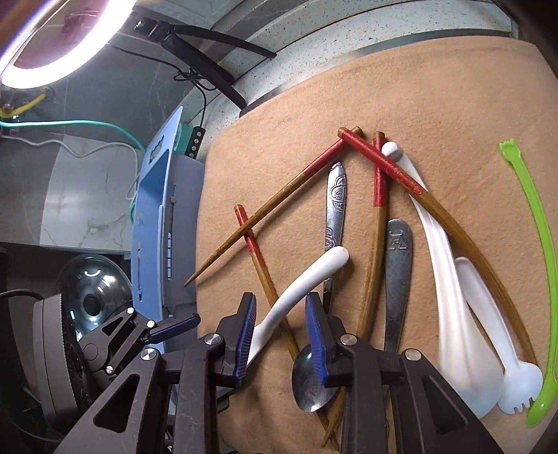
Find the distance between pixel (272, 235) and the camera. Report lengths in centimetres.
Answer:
16.0
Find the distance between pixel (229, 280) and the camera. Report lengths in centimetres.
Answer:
18.8
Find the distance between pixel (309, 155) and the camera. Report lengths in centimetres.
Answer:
14.2
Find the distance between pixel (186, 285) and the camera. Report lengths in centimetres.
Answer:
21.7
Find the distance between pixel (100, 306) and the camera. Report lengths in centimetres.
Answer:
45.1
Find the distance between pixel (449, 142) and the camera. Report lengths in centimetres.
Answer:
8.1
